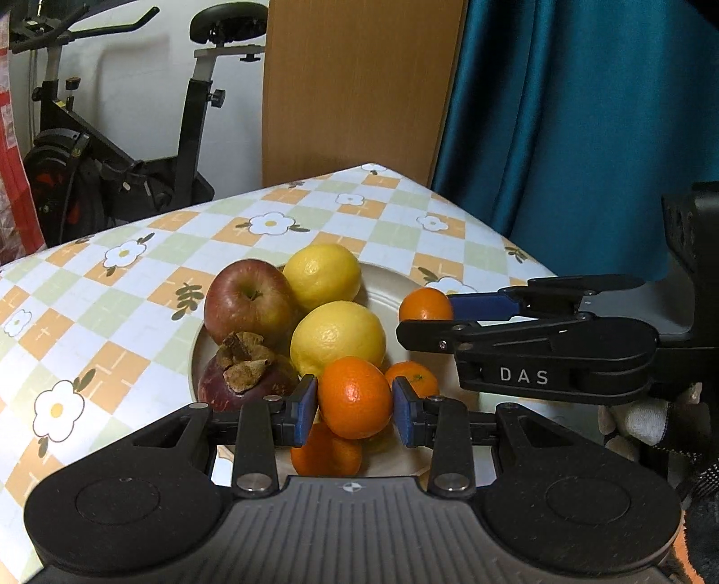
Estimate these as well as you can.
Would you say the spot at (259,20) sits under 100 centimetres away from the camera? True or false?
True

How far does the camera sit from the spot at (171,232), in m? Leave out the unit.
0.358

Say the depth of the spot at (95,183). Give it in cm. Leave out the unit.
79.5

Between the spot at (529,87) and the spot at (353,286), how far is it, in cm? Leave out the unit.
44.0

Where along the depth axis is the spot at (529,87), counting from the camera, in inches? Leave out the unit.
15.3

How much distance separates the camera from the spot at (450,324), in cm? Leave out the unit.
17.0

